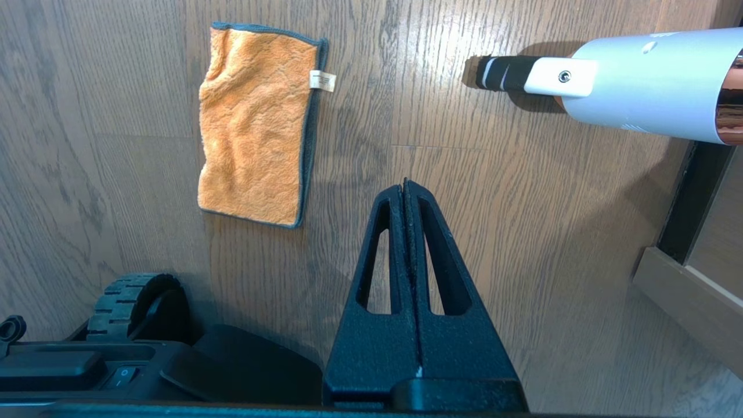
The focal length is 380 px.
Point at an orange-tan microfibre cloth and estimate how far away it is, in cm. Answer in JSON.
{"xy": [259, 99], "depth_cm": 44.5}
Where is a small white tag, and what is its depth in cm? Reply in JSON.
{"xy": [321, 79], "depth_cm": 43.5}
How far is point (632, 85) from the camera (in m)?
0.287
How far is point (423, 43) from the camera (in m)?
0.429
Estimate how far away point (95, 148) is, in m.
0.483
